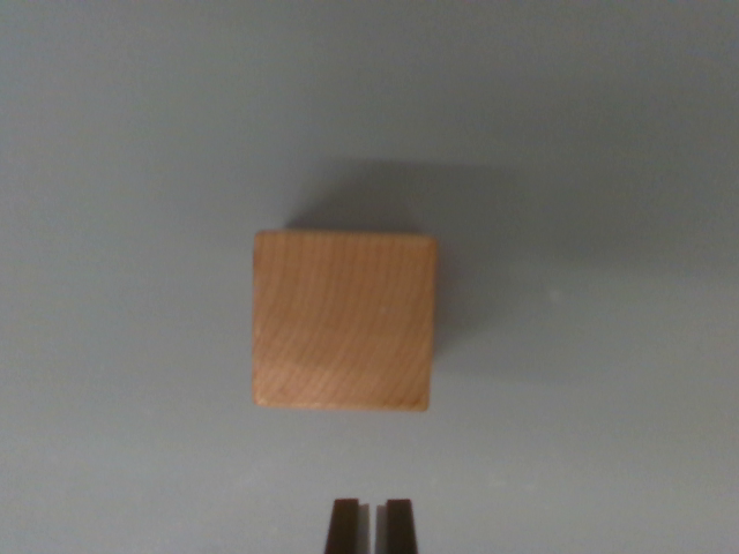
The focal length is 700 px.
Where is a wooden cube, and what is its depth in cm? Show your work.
Position in the image: (343, 320)
Opposite edges: (252, 317), (433, 323)
Apparent span = √((433 − 252)² + (323 − 317)²) = 181 px
Actual span ≈ 4.4 cm
Distance from the camera = focal length × actual span / apparent span = 700 × 4.4 / 181 = 17.0 cm
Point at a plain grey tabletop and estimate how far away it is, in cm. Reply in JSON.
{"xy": [126, 277], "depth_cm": 21.2}
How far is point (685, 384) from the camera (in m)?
0.213
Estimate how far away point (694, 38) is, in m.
0.205
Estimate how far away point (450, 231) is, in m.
0.210
